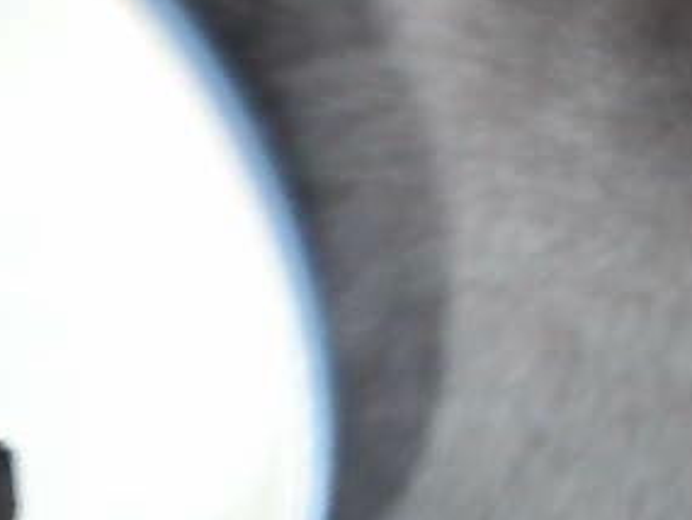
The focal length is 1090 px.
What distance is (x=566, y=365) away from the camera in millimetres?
179

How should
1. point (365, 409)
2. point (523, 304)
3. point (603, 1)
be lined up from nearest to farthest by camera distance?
1. point (603, 1)
2. point (523, 304)
3. point (365, 409)

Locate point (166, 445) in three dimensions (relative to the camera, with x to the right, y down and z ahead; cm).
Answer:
(-3.4, 3.5, 21.3)

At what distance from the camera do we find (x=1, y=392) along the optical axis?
0.751ft

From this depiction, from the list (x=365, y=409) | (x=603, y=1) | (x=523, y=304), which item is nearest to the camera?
(x=603, y=1)

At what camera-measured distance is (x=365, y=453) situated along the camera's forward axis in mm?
204

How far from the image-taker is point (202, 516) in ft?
0.704

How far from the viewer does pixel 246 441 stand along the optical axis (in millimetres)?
203

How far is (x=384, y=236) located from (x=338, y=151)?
0.017 m

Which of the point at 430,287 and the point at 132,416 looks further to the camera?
the point at 132,416

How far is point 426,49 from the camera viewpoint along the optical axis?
6.78 inches

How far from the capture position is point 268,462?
0.199 metres

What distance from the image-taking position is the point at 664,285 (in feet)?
0.547

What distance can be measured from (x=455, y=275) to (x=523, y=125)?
0.029m

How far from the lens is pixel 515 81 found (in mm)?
167

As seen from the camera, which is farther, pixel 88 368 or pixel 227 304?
pixel 88 368

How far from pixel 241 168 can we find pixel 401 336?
4.6 cm

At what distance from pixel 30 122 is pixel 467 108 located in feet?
0.266

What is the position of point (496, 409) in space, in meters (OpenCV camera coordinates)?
(0.026, 0.026, 0.188)

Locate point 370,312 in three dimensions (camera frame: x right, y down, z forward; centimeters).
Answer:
(0.4, 0.9, 19.4)

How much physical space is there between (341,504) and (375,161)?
0.226 feet

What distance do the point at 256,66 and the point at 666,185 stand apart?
73mm

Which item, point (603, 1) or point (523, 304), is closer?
point (603, 1)
